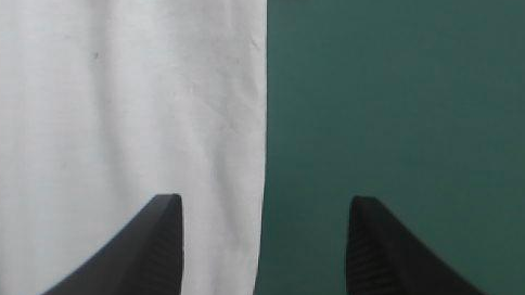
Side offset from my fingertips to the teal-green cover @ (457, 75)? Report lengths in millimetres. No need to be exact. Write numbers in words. right ninety-four millimetres
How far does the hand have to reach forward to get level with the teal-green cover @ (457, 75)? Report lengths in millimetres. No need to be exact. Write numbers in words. one hundred forty-six millimetres
